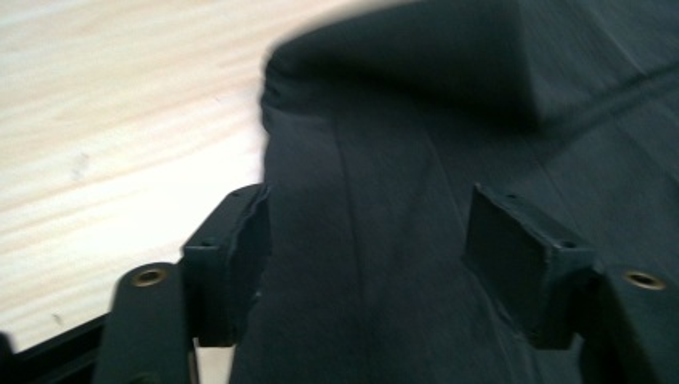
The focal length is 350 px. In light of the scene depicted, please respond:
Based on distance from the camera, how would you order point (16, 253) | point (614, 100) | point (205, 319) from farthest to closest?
1. point (614, 100)
2. point (16, 253)
3. point (205, 319)

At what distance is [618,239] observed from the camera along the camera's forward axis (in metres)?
0.185

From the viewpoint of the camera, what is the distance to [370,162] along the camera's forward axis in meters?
0.202

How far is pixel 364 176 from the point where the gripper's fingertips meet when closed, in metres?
0.087

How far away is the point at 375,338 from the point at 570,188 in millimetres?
139

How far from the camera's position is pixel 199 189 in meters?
0.193

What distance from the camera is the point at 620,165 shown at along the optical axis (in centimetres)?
20.1

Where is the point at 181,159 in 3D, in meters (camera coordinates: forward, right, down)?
(0.200, -0.090, -0.019)

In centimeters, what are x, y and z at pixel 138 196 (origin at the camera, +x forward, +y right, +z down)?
(19.0, -11.0, 0.3)

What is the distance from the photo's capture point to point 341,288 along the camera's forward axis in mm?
173

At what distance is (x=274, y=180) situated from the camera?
19.5 centimetres

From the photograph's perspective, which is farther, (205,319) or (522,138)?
(522,138)

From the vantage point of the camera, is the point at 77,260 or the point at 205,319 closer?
the point at 205,319

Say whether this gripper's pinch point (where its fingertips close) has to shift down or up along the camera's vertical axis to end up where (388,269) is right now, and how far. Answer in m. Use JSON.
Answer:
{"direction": "down", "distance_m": 0.033}

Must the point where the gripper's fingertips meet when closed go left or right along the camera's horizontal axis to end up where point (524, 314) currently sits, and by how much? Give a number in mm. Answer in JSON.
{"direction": "right", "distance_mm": 31}

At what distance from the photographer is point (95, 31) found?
0.778 feet

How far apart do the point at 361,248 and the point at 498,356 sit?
83mm

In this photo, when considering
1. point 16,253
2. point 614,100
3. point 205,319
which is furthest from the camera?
point 614,100

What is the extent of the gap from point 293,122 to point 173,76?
87 millimetres

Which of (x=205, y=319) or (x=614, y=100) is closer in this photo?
(x=205, y=319)

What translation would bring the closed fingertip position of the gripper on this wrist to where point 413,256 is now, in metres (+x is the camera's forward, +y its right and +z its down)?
(0.068, 0.029, 0.027)

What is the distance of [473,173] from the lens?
0.199 meters

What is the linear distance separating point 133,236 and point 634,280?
0.200m

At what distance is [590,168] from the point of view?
0.200 meters

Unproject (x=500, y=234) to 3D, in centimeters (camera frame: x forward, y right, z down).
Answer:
(8.6, 4.0, 1.1)

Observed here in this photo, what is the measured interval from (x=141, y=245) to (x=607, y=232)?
0.814 ft

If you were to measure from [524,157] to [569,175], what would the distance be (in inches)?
1.05
